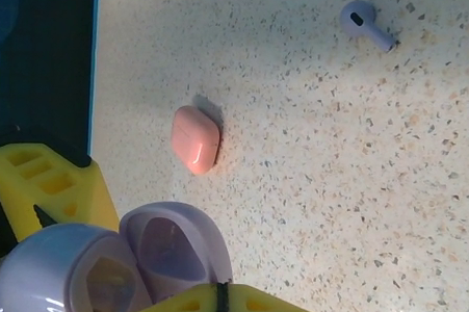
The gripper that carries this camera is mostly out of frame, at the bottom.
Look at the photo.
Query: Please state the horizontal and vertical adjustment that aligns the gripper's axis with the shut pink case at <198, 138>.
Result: left 1.8 centimetres and down 5.3 centimetres
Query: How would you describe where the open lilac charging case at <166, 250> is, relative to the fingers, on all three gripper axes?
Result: left 1.4 centimetres, up 0.7 centimetres and forward 1.1 centimetres
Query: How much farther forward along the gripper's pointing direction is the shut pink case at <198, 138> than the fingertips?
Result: 21.3 centimetres
